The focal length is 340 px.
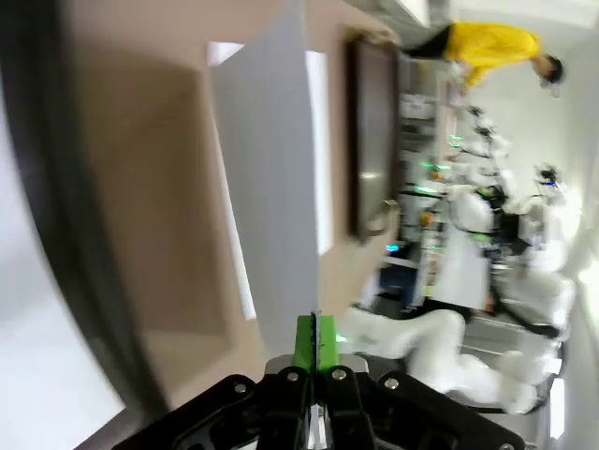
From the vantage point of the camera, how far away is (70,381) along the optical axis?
18.6 cm

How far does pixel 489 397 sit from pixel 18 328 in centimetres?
109.2

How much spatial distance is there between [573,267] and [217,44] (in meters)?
4.06

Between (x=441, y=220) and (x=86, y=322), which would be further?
(x=441, y=220)

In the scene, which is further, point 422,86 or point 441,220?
point 422,86

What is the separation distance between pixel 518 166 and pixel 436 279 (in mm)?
2792

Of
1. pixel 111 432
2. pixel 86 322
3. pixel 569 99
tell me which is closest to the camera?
pixel 86 322

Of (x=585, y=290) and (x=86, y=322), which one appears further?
(x=585, y=290)

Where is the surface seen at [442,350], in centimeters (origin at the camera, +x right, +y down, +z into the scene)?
(37.2, 29.6, 82.7)

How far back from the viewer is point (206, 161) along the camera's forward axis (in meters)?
0.28

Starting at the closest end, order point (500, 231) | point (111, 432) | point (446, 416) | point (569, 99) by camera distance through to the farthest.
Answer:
point (446, 416) < point (111, 432) < point (500, 231) < point (569, 99)

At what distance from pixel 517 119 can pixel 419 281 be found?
10.075 ft

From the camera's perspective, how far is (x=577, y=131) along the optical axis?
9.764 feet

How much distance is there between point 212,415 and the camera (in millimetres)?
86

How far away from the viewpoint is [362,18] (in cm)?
53.3

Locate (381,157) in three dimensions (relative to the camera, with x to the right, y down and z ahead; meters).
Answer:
(0.172, -0.186, 0.723)

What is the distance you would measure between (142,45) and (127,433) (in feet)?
1.04

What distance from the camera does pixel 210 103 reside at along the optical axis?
0.889 feet

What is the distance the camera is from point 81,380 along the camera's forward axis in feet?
0.64

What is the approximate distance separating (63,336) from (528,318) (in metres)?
0.82

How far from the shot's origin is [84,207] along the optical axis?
0.18 meters

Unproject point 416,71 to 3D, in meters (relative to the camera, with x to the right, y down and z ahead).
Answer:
(1.420, -2.145, 3.768)

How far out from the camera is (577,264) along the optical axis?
9.128 ft
